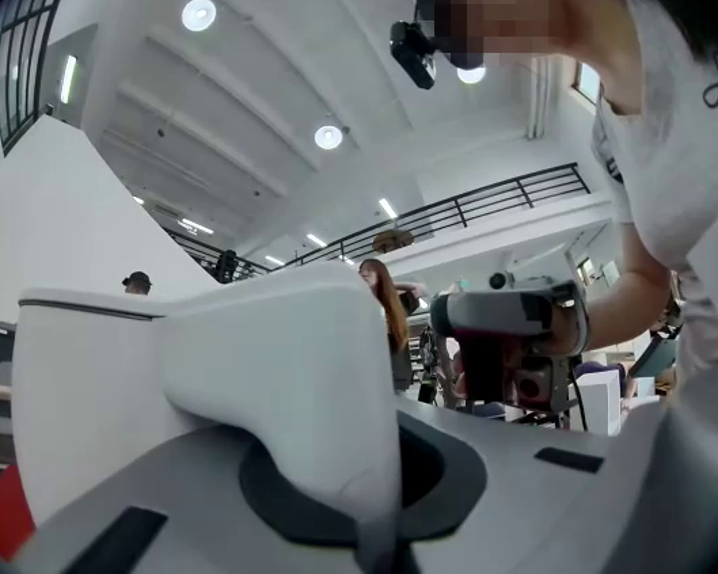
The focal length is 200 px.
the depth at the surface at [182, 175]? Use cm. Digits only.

340.7

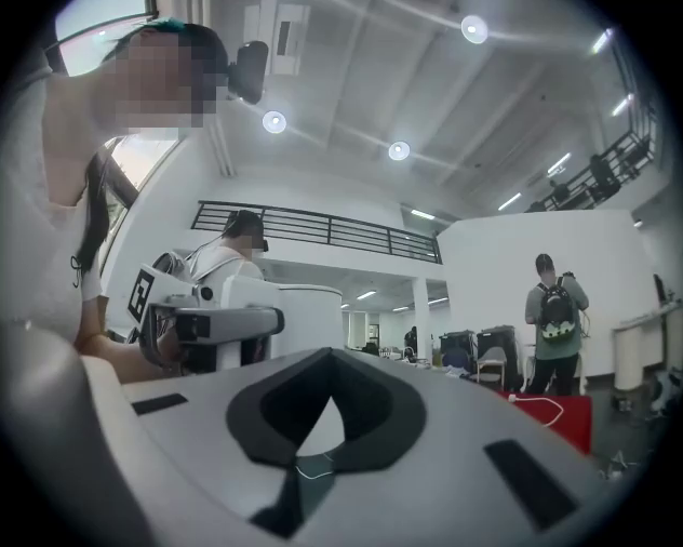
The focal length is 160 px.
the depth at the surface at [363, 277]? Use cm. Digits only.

383.9

